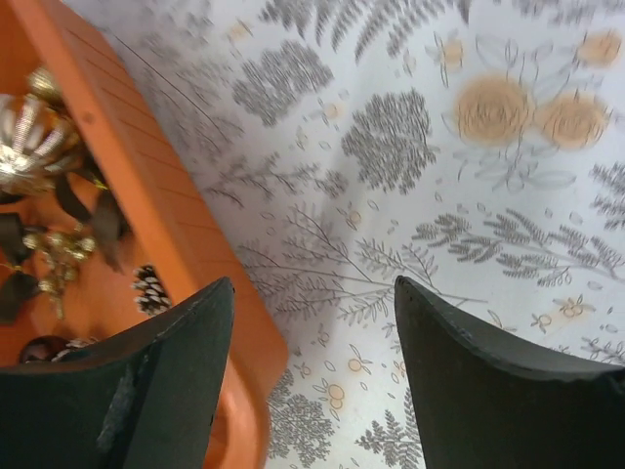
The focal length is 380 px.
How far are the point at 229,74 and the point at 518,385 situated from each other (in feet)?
0.918

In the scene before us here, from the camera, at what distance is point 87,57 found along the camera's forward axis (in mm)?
235

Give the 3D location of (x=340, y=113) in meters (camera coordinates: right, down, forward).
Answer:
(0.016, -0.082, 0.250)

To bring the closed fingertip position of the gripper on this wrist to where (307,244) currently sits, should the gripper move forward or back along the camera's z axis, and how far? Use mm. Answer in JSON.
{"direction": "forward", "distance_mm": 112}

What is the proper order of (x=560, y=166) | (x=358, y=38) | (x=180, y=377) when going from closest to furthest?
(x=180, y=377)
(x=560, y=166)
(x=358, y=38)

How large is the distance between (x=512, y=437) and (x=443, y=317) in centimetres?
3.9

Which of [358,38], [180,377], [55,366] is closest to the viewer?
[55,366]

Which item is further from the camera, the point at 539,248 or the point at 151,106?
the point at 151,106

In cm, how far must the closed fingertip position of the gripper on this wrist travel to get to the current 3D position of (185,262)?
5.9

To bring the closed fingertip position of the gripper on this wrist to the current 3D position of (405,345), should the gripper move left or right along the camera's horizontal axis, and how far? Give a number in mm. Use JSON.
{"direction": "right", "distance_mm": 33}

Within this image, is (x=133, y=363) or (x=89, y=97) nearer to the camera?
(x=133, y=363)

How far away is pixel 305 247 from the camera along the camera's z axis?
10.31 inches

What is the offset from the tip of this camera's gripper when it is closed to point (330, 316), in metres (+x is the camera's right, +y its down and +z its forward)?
(0.011, 0.032, 0.107)

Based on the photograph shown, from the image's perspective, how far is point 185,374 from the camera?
9.5cm

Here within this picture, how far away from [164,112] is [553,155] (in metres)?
0.273

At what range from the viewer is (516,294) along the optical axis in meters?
0.216

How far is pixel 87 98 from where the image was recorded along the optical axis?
184 mm

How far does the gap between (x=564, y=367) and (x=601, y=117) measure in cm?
19.5

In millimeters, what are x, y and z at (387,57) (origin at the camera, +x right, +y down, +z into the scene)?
(44, -113, 238)

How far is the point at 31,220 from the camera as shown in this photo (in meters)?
0.342

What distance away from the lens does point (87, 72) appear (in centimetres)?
19.1

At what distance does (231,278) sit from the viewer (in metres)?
0.241

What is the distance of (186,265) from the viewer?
0.167 metres

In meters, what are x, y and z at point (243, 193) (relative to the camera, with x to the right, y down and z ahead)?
(-0.053, -0.032, 0.278)

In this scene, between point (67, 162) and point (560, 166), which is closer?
point (560, 166)

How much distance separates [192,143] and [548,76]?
0.781 feet

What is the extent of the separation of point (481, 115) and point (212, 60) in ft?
0.642
